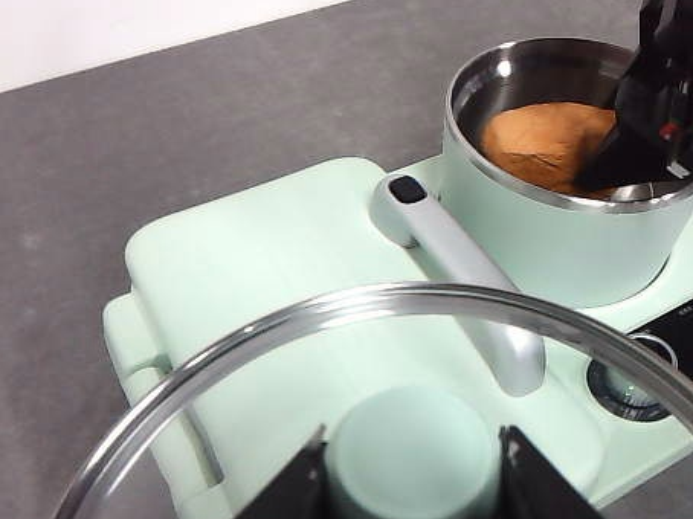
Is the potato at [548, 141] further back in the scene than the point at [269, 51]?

No

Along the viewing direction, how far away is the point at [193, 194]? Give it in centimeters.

Roughly 55.8 centimeters from the viewpoint.

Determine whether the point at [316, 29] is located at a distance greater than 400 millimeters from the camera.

Yes

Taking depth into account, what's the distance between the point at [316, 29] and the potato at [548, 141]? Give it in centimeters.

Around 39.4 centimeters, point to point.

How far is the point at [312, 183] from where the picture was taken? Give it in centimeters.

It's about 43.3 centimeters away.

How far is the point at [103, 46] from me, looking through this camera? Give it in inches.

Somewhere near 26.4 inches.

